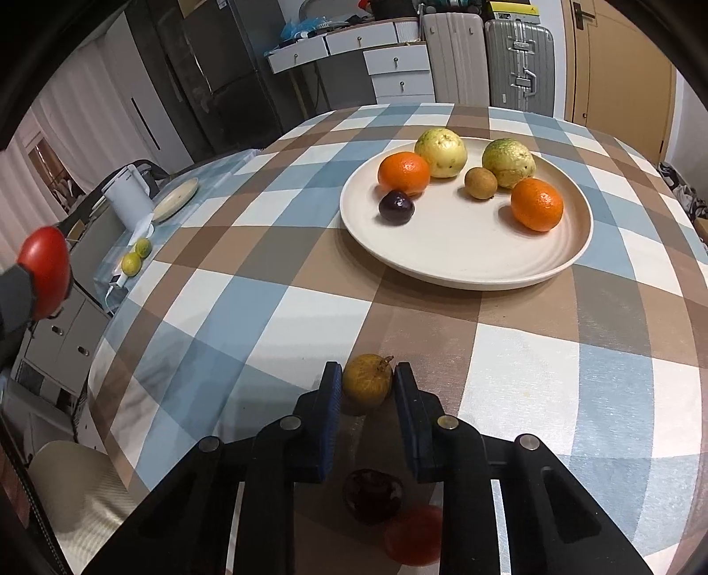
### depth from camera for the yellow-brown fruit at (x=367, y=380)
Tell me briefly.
Close to 12.0 centimetres.

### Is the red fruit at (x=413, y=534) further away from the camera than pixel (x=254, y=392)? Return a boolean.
false

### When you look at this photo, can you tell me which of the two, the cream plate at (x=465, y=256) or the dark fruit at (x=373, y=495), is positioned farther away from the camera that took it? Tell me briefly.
The cream plate is the farther one.

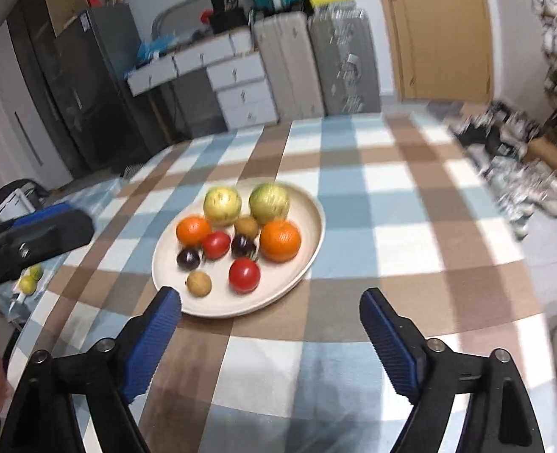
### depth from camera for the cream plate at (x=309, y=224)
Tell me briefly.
Close to 29.6 centimetres.

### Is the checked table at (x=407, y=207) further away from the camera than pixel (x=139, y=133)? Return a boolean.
false

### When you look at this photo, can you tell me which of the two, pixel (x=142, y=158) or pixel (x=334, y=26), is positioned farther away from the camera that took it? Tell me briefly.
Pixel (x=142, y=158) is the farther one.

